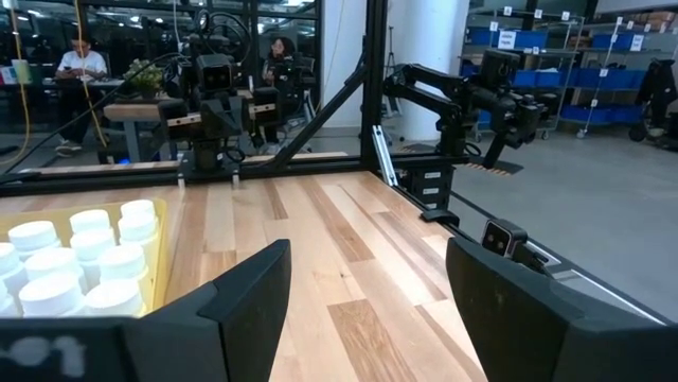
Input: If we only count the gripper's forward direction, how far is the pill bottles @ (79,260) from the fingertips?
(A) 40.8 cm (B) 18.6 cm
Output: (B) 18.6 cm
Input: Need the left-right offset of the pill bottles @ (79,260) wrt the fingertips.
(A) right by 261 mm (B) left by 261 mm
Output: (B) left by 261 mm
